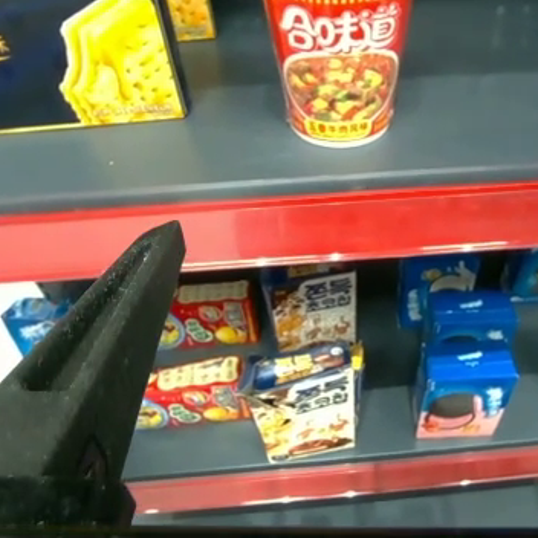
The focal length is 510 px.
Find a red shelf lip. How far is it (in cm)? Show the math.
Position in the image: (353, 217)
Opposite edges: (335, 192), (339, 258)
Size in the image = √((339 - 335)² + (258 - 192)²) = 66 px
Physical size ≈ 4.0 cm
Distance = focal length · physical size / size in the image = 510 · 4.0 / 66 = 30.9 cm
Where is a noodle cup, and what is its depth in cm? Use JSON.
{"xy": [337, 63], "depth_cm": 27.3}
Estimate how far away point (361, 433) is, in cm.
62.1
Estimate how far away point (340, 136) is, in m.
0.313
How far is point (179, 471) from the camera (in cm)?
59.1
